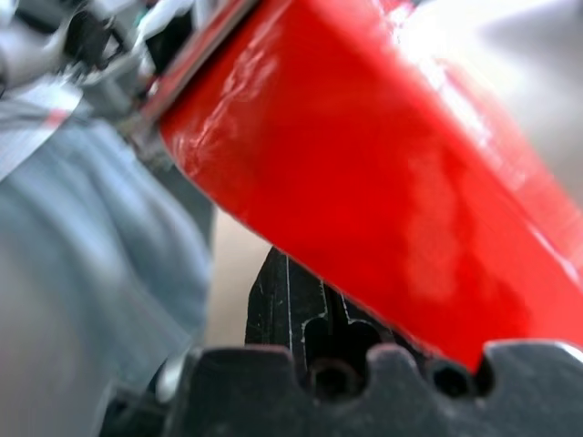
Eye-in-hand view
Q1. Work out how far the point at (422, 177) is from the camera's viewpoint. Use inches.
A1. 3.2 in.

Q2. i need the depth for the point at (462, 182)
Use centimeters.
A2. 8.3 cm.

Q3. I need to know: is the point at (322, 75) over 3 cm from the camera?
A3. Yes.

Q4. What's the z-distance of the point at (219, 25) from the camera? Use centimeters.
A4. 7.4 cm.

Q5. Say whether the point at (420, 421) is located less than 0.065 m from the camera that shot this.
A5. Yes.

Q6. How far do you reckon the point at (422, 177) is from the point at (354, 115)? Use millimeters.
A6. 21 mm.

